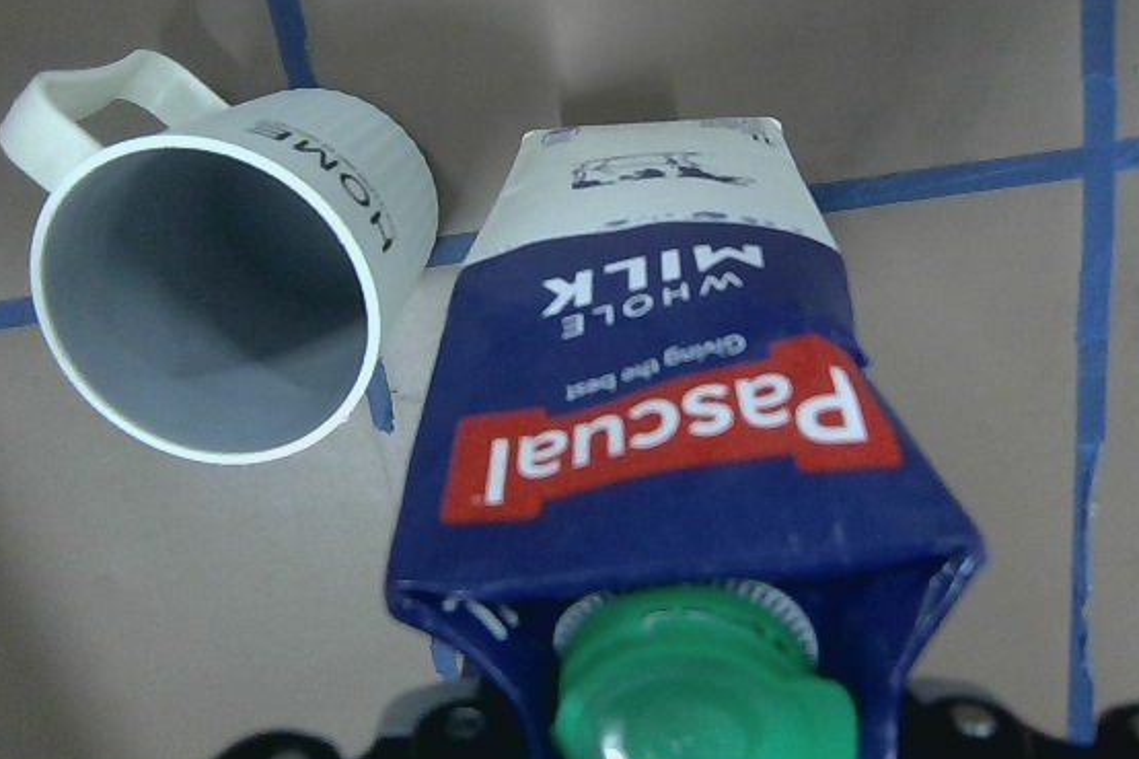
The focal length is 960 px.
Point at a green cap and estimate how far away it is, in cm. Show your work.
Location: (691, 683)
Edges: (560, 683), (837, 683)
Apparent size = 837 - 560 = 277 px
Physical size ≈ 3.3 cm
Distance from the camera = focal length × physical size / apparent size = 960 × 3.3 / 277 = 11.4 cm
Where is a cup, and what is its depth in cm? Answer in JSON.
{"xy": [229, 258], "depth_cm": 31.1}
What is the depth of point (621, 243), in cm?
17.2
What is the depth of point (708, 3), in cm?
29.1
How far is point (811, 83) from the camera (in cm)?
29.8
